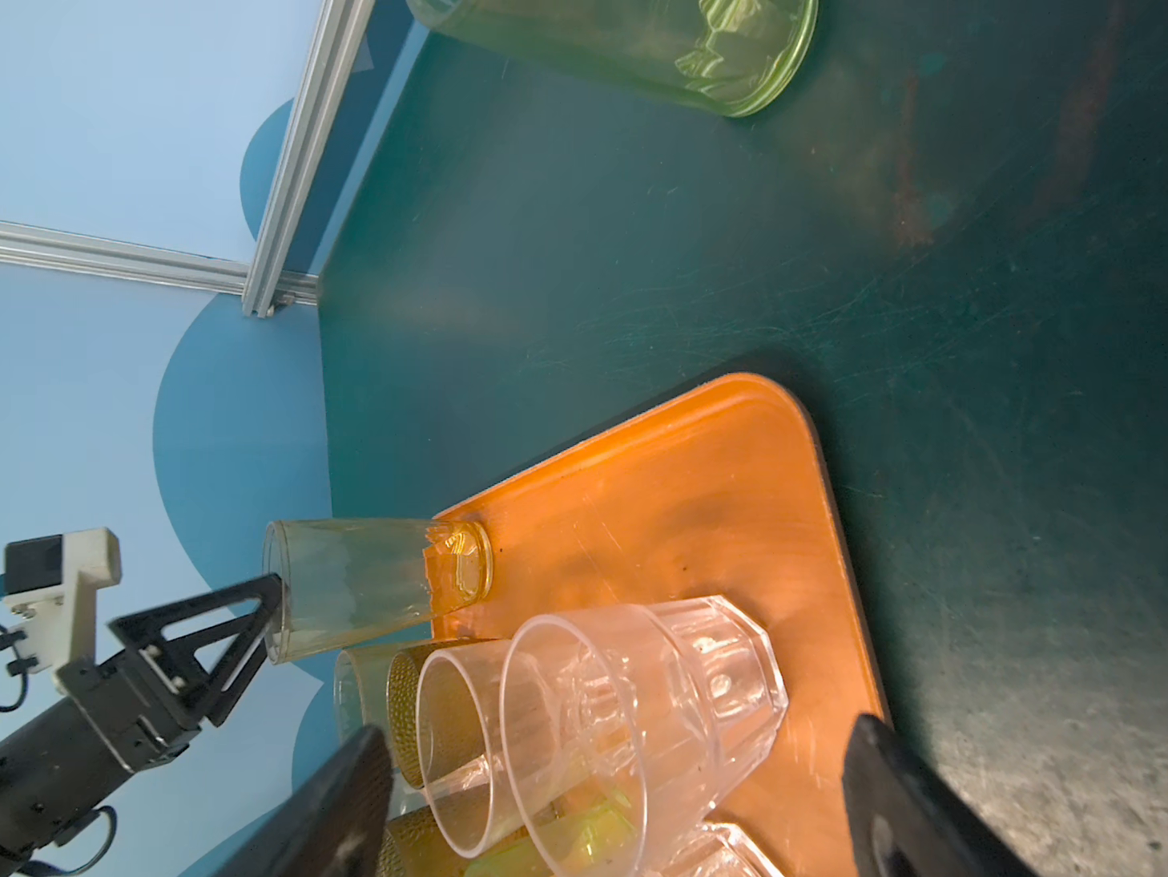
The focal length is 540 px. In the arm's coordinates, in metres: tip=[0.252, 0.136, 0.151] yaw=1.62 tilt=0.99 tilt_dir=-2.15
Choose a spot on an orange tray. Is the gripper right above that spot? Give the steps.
Orange tray: pixel (687, 506)
Spot straight below the gripper: (920, 609)
Offset right in the picture ≈ -0.101 m
Offset up in the picture ≈ 0.029 m
Picture right, in the arm's axes = (cos(yaw), sin(yaw)) = (cos(1.62), sin(1.62)) = (-0.049, 0.999)
Picture up, in the arm's axes = (-sin(yaw), cos(yaw)) = (-0.999, -0.049)
Move = offset right × picture right + offset up × picture up = -0.101 × (-0.049, 0.999) + 0.029 × (-0.999, -0.049) = (-0.024, -0.102) m
Target = tip + move = (0.252, 0.136) + (-0.024, -0.102) = (0.228, 0.034) m
Length of the move = √((-0.024)² + (-0.102)²) = 0.105 m
Lined up (within 0.02 m)? 0.105 ≥ 0.02, so no
